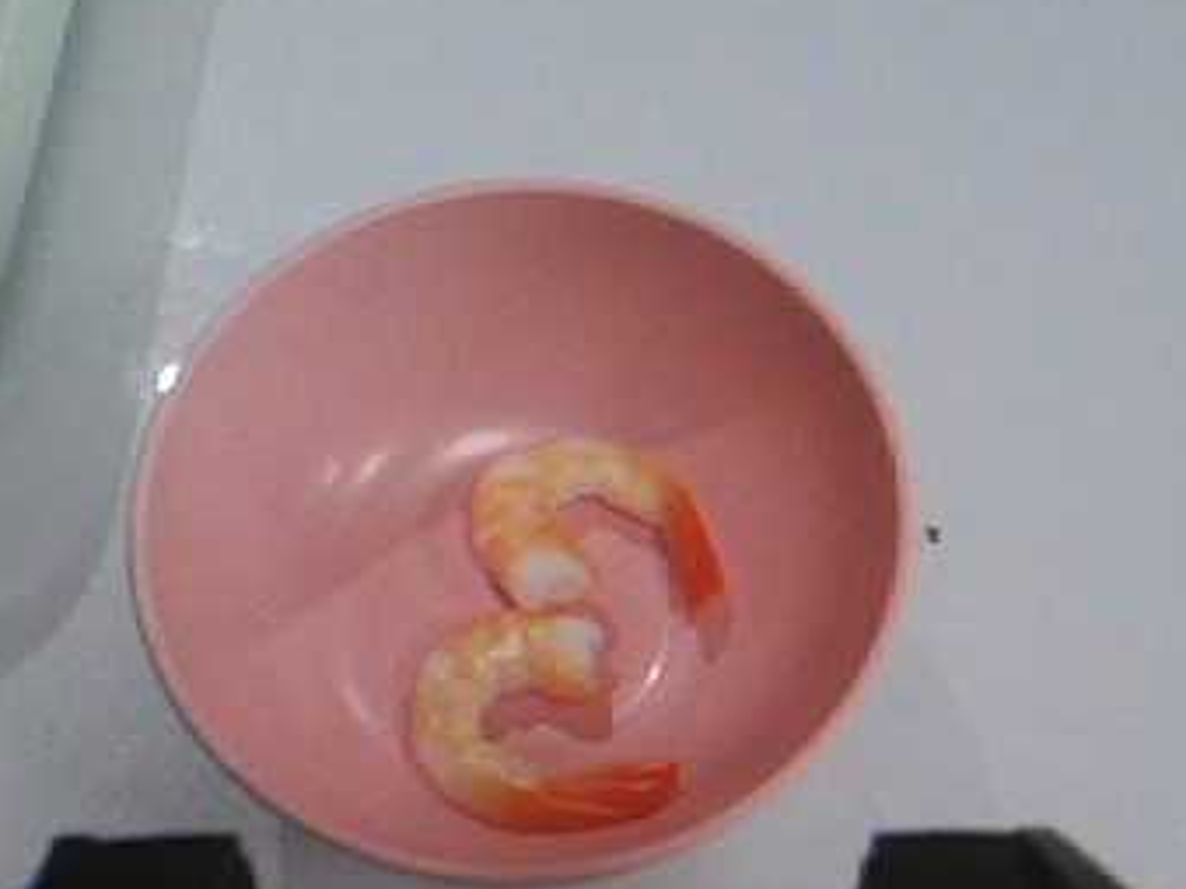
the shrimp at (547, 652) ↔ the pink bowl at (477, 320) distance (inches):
2.6
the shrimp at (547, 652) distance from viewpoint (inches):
12.9
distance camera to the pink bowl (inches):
13.4
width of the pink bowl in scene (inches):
5.2
